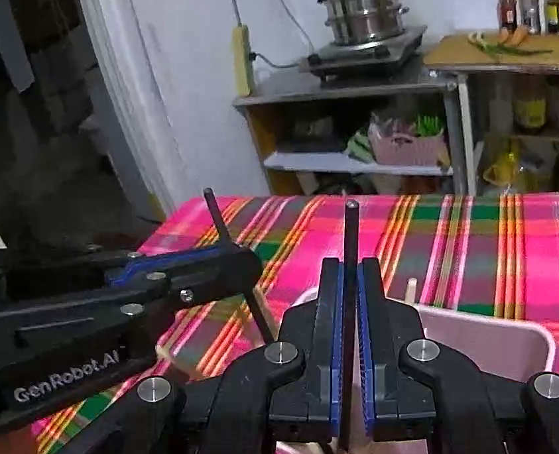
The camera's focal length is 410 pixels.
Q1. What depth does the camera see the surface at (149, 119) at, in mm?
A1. About 1144 millimetres

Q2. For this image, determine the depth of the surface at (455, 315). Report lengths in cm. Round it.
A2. About 20 centimetres

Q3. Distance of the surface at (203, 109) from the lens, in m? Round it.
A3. About 1.23 metres

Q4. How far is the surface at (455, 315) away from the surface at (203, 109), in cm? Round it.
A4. About 116 centimetres

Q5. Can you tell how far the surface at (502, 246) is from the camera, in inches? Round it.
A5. About 16 inches

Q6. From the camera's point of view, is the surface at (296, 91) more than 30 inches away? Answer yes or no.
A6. Yes

